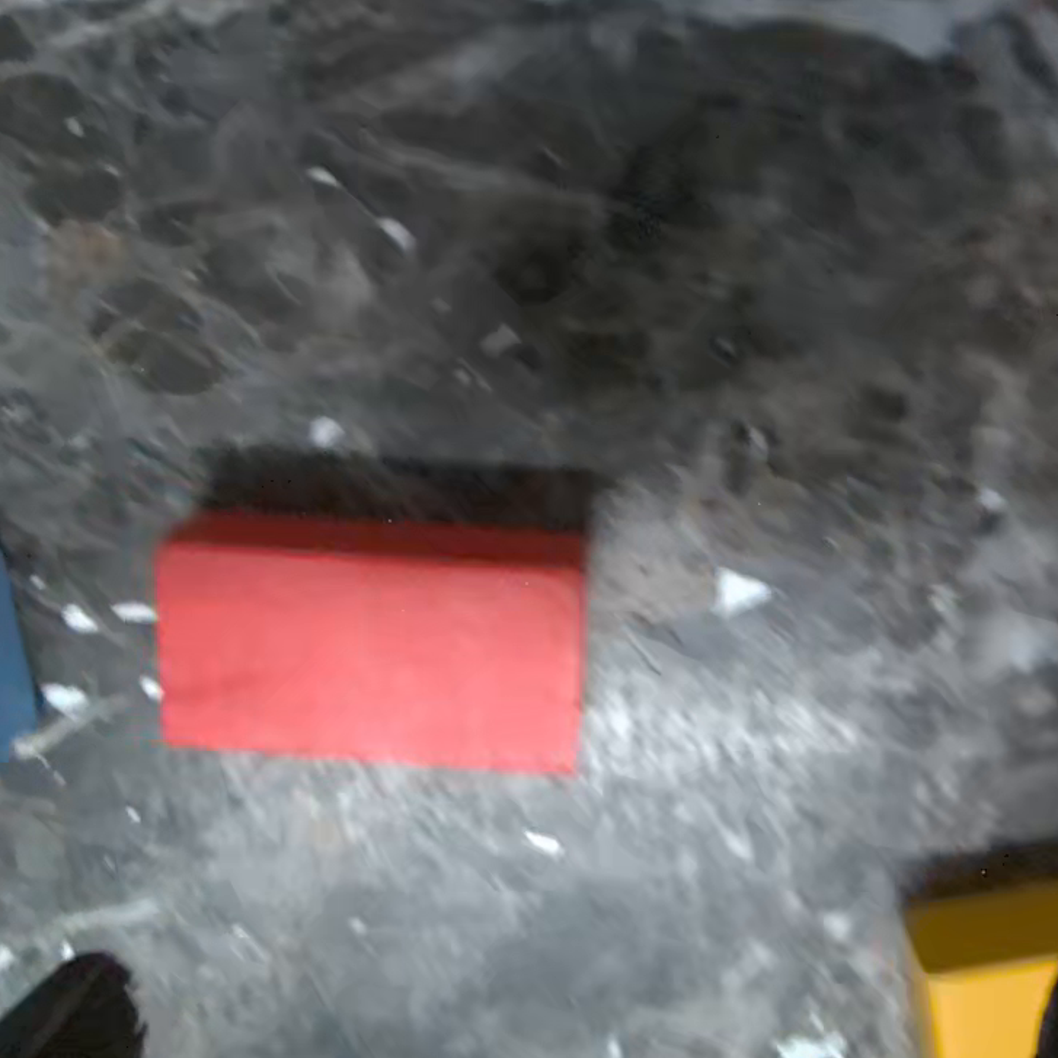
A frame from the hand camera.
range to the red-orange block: 14 cm
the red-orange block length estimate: 6 cm
